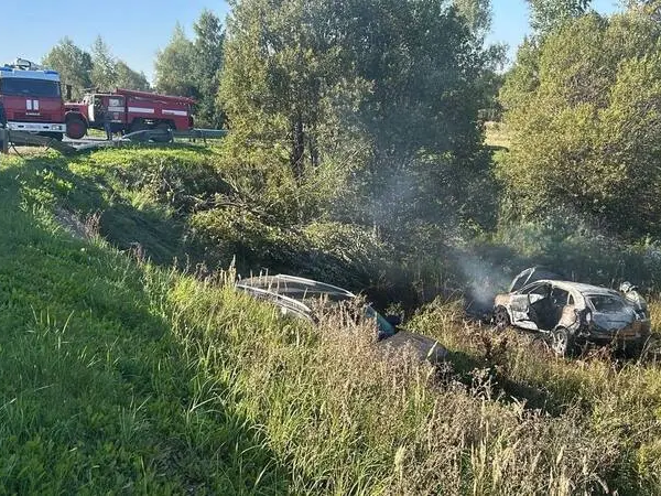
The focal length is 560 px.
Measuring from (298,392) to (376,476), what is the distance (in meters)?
0.94

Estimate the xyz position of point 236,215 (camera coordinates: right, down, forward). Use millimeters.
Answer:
(-2479, -853, 14667)

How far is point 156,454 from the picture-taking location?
3.40 m

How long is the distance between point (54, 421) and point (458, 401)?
3.00 m

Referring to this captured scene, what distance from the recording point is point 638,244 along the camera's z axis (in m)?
18.9

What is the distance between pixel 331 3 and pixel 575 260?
10.5 m

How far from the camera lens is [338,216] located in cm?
1595

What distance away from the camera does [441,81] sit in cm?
1579

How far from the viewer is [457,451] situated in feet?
13.3

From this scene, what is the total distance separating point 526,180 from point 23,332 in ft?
56.4

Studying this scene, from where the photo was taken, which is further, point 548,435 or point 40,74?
point 40,74

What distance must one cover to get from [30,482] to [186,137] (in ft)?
81.2

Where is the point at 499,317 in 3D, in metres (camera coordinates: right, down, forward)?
(3.92, 1.63, 13.24)

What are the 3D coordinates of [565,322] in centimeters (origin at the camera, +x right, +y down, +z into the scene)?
(472, 150, 1152)

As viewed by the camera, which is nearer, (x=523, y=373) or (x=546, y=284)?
(x=523, y=373)

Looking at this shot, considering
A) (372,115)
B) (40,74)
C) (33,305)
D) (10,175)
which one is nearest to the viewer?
(33,305)

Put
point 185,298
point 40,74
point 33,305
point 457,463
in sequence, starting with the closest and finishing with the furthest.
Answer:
point 457,463, point 33,305, point 185,298, point 40,74

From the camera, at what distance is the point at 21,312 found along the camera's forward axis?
15.7 ft

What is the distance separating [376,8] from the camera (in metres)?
15.9

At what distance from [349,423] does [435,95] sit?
1343 cm

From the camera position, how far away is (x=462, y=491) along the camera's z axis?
3813 millimetres

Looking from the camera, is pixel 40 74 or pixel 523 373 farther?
pixel 40 74

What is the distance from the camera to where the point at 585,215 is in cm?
1875
